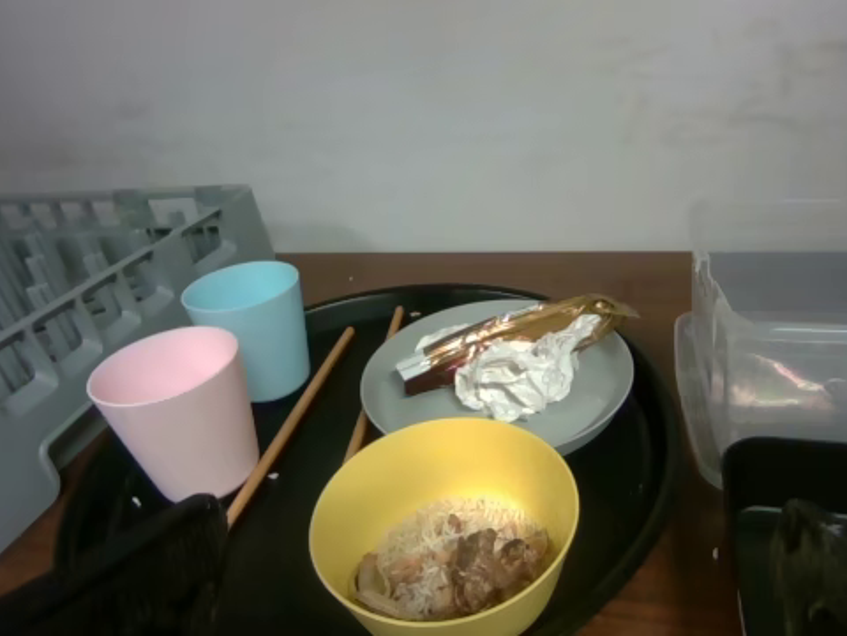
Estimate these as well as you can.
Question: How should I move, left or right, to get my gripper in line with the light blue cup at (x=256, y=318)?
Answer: left

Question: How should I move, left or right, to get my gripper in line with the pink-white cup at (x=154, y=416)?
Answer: left

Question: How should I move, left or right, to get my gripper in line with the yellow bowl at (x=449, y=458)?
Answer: left

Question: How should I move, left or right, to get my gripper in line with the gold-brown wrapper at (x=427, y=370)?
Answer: left

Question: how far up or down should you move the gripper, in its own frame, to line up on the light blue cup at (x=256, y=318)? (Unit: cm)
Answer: 8.7 down

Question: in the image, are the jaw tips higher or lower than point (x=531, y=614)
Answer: higher

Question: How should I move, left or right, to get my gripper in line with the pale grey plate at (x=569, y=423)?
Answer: right

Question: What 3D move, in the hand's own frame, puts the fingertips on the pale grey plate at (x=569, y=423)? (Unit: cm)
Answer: 4.5 right; 14.5 down; 23.6 forward

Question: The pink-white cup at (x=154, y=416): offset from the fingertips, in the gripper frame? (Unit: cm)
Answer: 17.4 left; 9.4 down; 16.8 forward

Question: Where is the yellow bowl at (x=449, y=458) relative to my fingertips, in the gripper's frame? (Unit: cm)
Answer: 2.6 left; 12.5 down; 17.6 forward

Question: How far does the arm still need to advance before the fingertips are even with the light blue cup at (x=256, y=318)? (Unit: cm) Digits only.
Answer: 27.0

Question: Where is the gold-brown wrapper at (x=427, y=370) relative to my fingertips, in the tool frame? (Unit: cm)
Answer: 4.9 left; 12.6 down; 27.2 forward

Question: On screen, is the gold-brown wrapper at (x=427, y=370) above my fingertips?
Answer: yes

